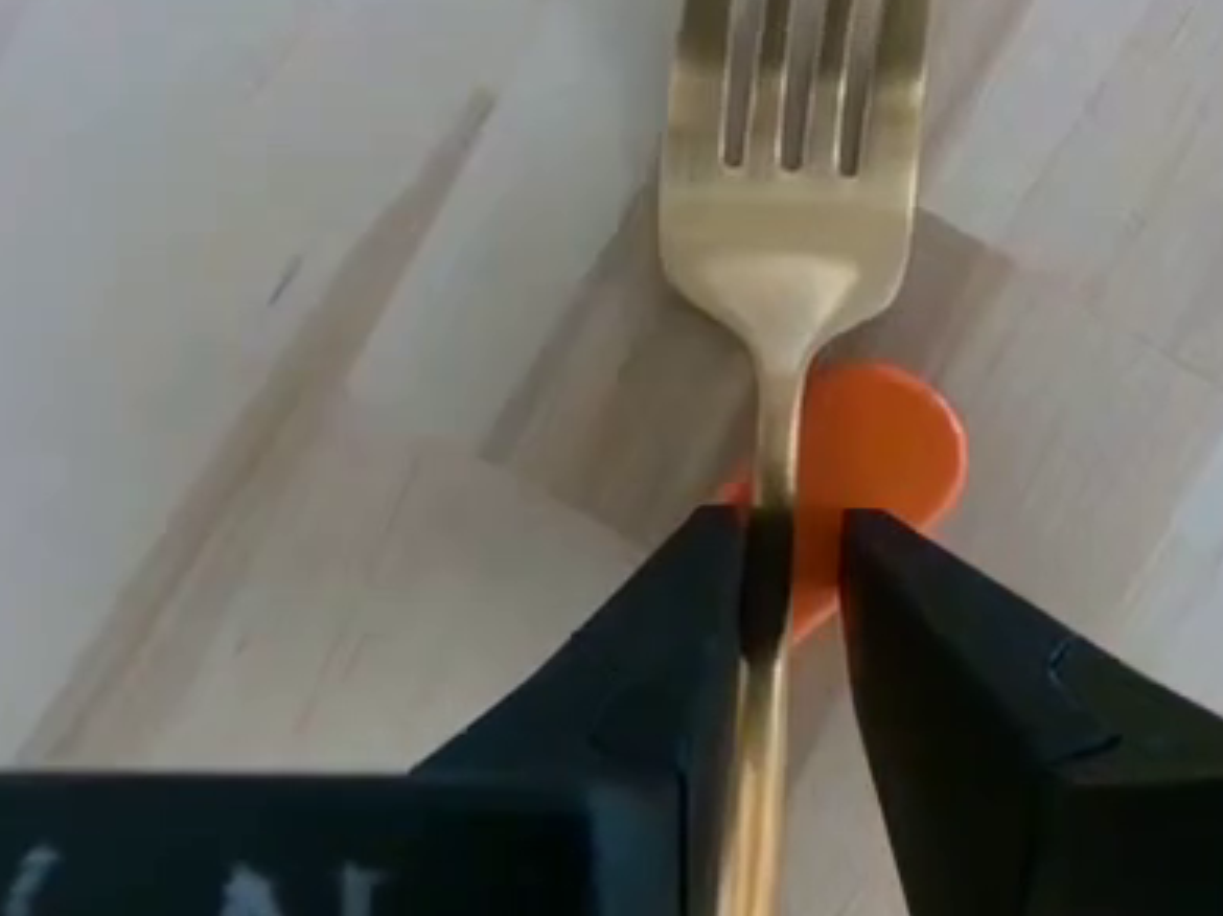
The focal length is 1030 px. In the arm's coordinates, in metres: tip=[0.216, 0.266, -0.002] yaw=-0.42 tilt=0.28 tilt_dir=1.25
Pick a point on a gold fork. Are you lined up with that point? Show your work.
Gold fork: pixel (791, 177)
Where the gripper would land: (811, 558)
Offset right in the picture ~ -0.003 m
Offset up in the picture ~ 0.040 m
Picture right, in the arm's axes = (cos(yaw), sin(yaw)) = (cos(-0.42), sin(-0.42)) = (0.913, -0.408)
Picture up, in the arm's axes = (-sin(yaw), cos(yaw)) = (0.408, 0.913)
Move = offset right * picture right + offset up * picture up = -0.003 * (0.913, -0.408) + 0.040 * (0.408, 0.913) = (0.014, 0.038) m
Target = tip + move = (0.216, 0.266) + (0.014, 0.038) = (0.230, 0.304) m
Distance to move = sqrt(0.014**2 + 0.038**2) = 0.040 m
Lined up (within 0.02 m)? 0.040 >= 0.02, so no
